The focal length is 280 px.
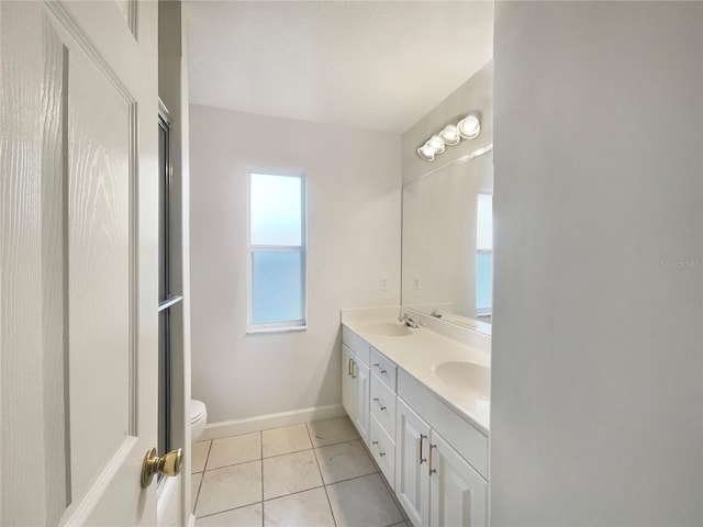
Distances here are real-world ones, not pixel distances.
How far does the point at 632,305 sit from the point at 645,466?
25 cm

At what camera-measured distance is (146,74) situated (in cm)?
63

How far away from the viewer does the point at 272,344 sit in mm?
2309

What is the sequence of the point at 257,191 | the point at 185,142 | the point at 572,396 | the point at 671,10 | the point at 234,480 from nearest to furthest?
the point at 671,10, the point at 572,396, the point at 185,142, the point at 234,480, the point at 257,191

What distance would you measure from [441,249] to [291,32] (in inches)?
63.7

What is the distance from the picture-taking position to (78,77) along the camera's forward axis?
1.32 feet

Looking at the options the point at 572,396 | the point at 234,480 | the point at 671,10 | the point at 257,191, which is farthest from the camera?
the point at 257,191

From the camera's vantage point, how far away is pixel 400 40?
4.85 ft

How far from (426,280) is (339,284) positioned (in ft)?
2.39

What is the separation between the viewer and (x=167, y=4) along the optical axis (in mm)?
1274

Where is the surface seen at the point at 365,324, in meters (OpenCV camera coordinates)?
(0.12, 0.52, 2.41)

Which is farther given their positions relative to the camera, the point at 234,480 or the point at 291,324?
the point at 291,324

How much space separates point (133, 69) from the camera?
0.57m

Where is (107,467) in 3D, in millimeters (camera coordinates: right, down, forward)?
(-403, 336, 465)

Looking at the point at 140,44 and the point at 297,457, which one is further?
the point at 297,457

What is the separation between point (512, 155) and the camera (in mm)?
704

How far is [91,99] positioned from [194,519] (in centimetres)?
193

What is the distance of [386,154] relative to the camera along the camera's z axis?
257 cm

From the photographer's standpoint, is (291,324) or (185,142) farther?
(291,324)

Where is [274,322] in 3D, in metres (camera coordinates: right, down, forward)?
(-0.66, 0.50, 2.40)

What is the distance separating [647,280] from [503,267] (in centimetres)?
29

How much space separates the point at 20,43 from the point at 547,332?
2.98ft

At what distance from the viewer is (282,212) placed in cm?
240
